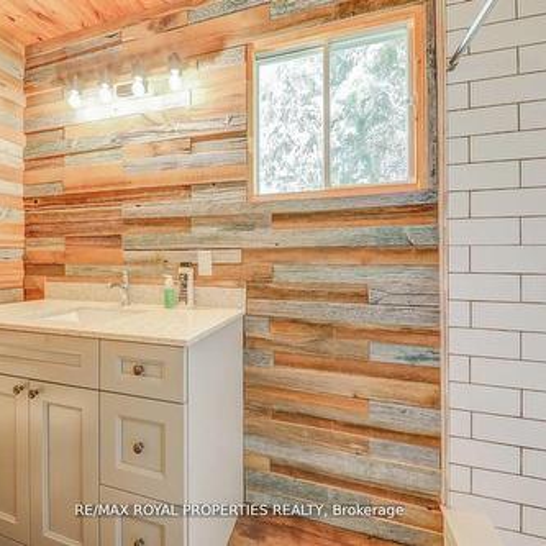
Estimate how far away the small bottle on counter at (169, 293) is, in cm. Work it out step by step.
Opposite edges: (170, 274), (170, 308)
Real size ≈ 16.0 cm
Size in the image = 308 − 274 = 34 px
Focal length ≈ 390 px
Distance = focal length × real size / size in the image = 390 × 16.0 / 34 = 183.5 cm
